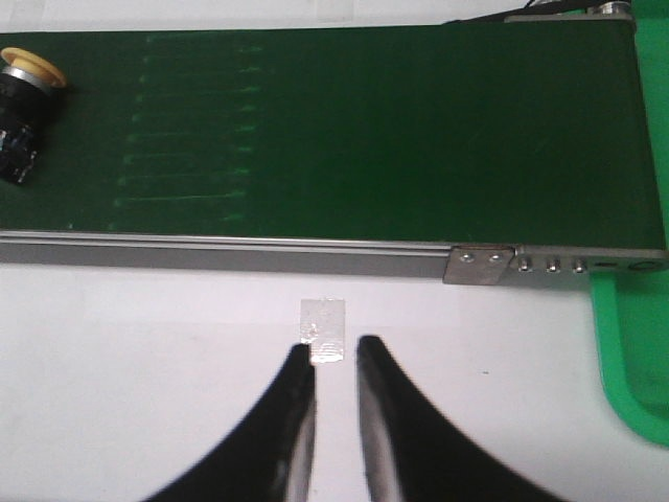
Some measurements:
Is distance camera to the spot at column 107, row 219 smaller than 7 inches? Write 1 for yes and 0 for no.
0
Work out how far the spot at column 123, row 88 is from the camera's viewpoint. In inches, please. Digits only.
13
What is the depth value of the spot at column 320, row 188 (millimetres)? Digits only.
304
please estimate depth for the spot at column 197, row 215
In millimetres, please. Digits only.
305
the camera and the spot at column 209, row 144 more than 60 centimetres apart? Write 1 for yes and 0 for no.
0
